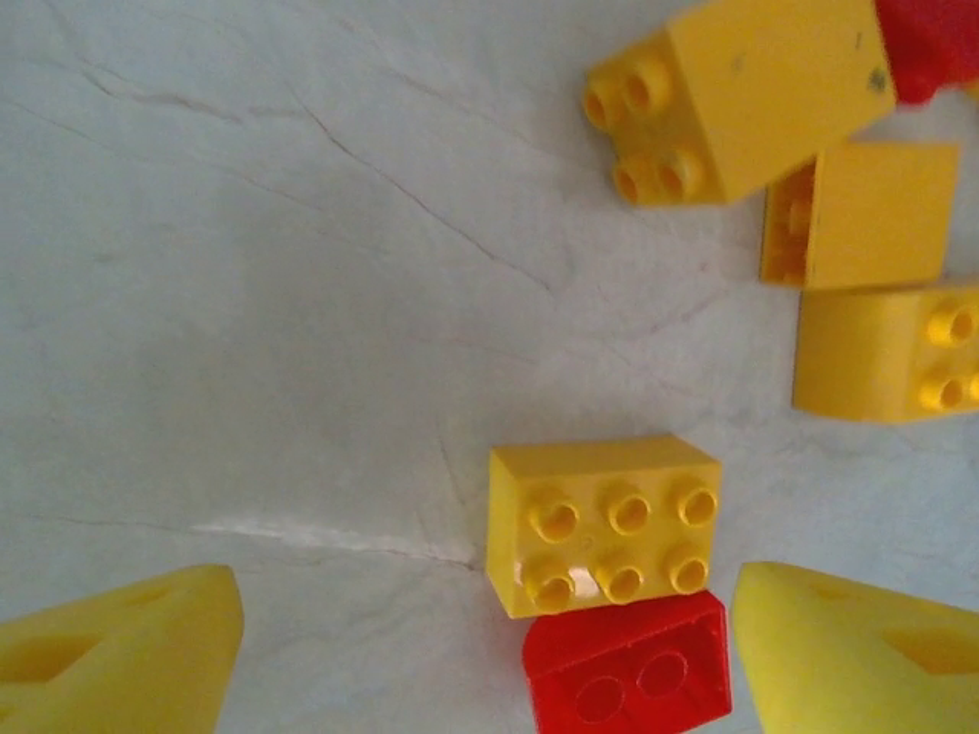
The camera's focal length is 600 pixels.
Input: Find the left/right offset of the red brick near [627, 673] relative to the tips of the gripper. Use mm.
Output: right: 32 mm
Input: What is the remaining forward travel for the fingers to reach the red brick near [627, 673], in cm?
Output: 2.2 cm
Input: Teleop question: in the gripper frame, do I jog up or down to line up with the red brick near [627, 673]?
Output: down
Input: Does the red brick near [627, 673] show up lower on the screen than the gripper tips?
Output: yes
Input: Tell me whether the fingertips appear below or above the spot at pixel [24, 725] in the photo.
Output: above
